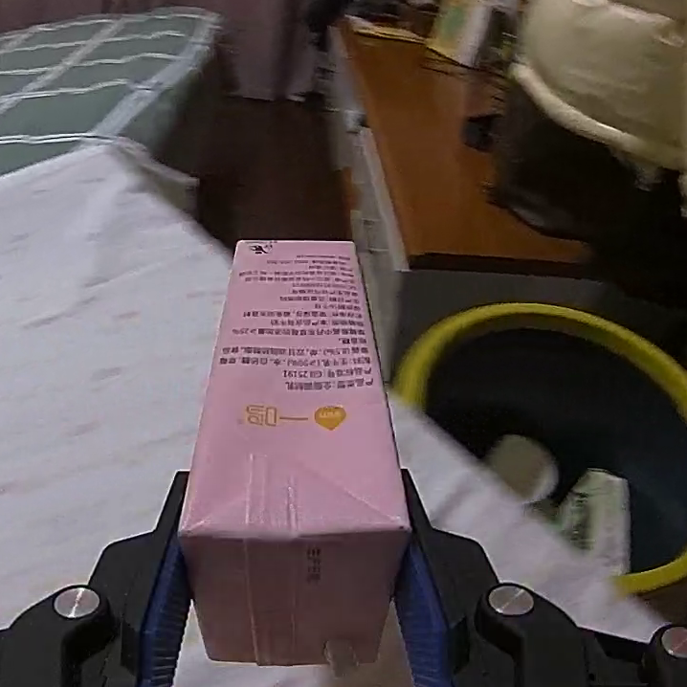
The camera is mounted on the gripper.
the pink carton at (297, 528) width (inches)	1.5
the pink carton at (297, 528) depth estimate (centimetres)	9.3
